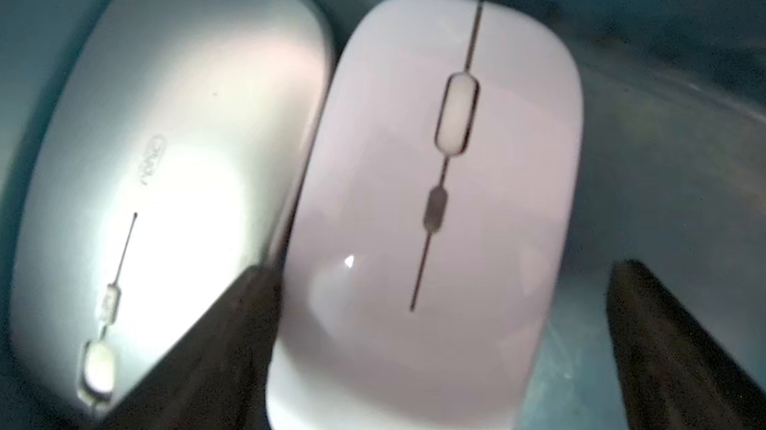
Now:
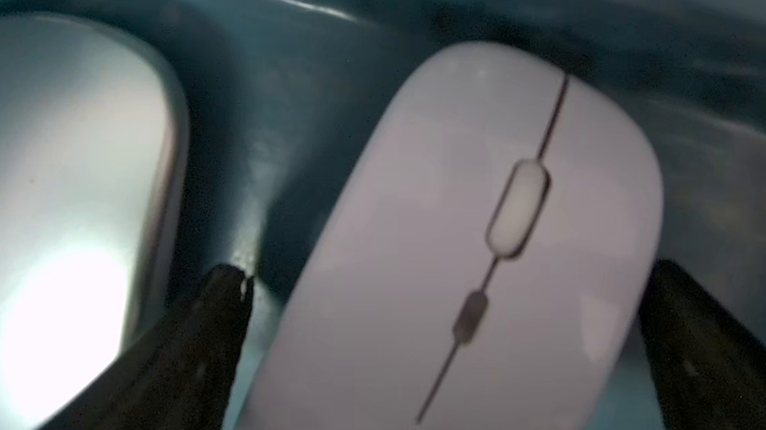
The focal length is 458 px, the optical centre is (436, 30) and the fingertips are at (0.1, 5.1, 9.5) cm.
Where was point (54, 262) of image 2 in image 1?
[219, 169]
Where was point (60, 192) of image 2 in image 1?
[235, 107]
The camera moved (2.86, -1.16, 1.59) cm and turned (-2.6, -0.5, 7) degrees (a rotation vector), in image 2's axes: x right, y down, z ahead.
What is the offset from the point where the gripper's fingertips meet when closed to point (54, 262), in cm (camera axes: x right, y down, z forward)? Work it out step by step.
Match in image 1: (219, 169)
Lens distortion: small
Without the rotation = (219, 169) rotated by (2.6, 0.5, -7) degrees = (244, 171)
Parallax in x = 244 - 54 = 190 px
Pixels from centre = 244 - 436 = -192 px
Depth = (focal length * move right - pixels from centre * move ahead) / parallax = (458 * 2.86 - (-192) * 1.59) / 190 = (1309.88 - (-305.28)) / 190 = 1615.16 / 190 = 8.5 cm
Right of the camera: about -7.2 cm
Down from the camera: about 4.0 cm
From the fingertips = (right, down, depth) - fingertips = (-7.2, 4.0, 8.5) - (0.1, 5.1, 9.5) = (-7.3, -1.1, -1.0) cm
Would the fingertips close on that exact spot? no
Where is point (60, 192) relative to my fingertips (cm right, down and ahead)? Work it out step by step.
Match in image 1: (235, 107)
Lens distortion: small
Without the rotation = (235, 107) rotated by (2.6, 0.5, -7) degrees = (251, 109)
Parallax in x = 251 - 60 = 191 px
Pixels from centre = 251 - 436 = -185 px
Depth = (focal length * move right - pixels from centre * move ahead) / parallax = (458 * 2.86 - (-185) * 1.59) / 191 = (1309.88 - (-294.15)) / 191 = 1604.03 / 191 = 8.4 cm
Right of the camera: about -6.9 cm
Down from the camera: about 2.8 cm
From the fingertips = (right, down, depth) - fingertips = (-6.9, 2.8, 8.4) - (0.1, 5.1, 9.5) = (-7.0, -2.3, -1.1) cm
Would the fingertips close on that exact spot? no
